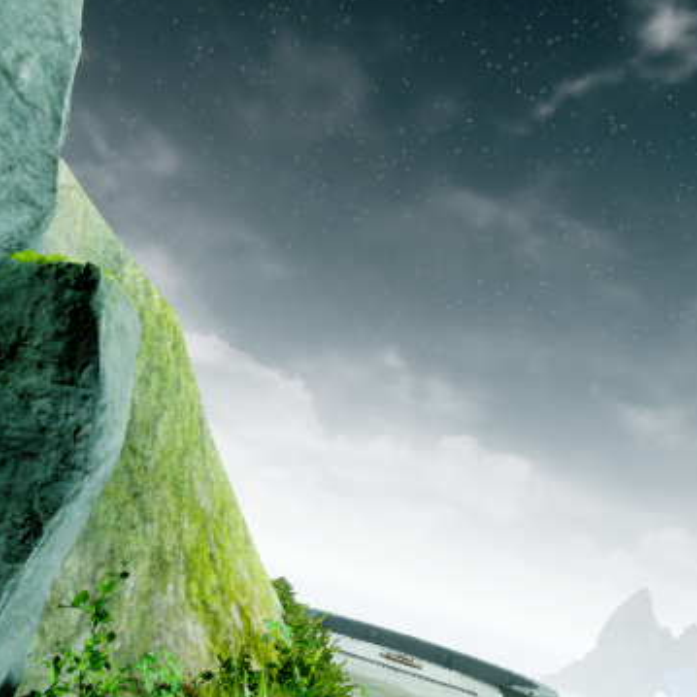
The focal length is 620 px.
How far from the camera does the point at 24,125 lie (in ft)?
11.8

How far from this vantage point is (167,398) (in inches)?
249

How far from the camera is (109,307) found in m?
3.94

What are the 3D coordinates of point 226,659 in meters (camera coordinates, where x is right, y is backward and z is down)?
(-1.09, -5.07, 2.77)

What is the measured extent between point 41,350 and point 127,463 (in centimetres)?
218

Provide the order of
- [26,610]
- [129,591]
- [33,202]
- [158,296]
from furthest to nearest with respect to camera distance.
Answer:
[158,296], [129,591], [33,202], [26,610]

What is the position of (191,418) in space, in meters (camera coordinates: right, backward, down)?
(-1.78, -6.76, 0.82)

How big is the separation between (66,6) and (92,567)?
3.82 meters

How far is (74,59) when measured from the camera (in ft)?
12.7

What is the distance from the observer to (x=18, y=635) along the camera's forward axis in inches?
130

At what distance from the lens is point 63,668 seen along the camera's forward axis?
386 cm

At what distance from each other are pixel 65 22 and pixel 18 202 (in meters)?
1.08

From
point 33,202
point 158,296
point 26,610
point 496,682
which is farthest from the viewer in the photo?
point 496,682

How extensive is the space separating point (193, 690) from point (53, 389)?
2.69 meters

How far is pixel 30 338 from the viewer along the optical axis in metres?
3.55

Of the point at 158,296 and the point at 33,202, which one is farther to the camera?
the point at 158,296

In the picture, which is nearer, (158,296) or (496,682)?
(158,296)

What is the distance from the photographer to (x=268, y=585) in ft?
23.7

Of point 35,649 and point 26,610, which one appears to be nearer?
point 26,610

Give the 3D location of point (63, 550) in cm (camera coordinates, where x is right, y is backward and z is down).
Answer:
(-176, -353, 125)

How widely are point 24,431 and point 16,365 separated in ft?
1.30

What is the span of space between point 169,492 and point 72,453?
2363mm

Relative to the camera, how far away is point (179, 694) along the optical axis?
4.24 metres
